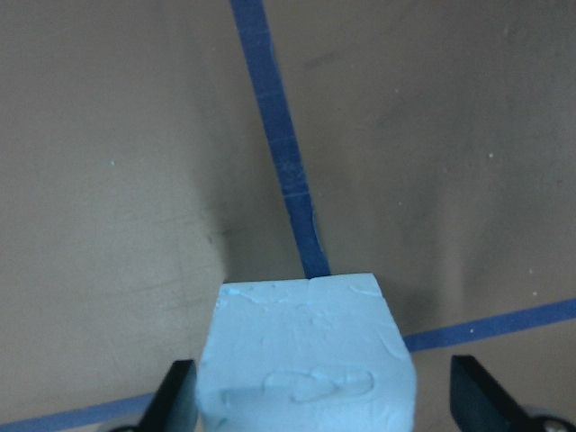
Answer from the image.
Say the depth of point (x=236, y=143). Roughly 14.8 cm.
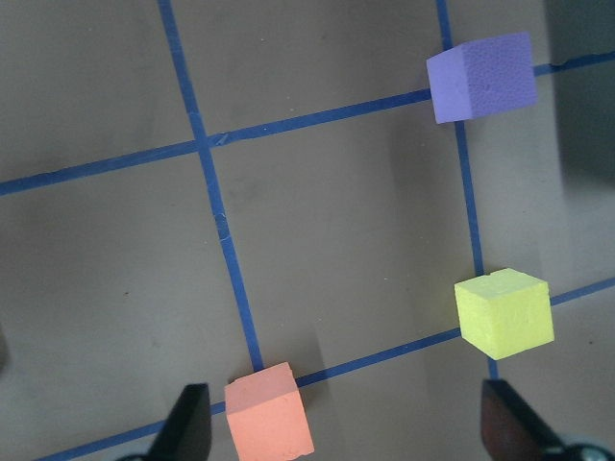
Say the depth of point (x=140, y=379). Roughly 39.7 cm.
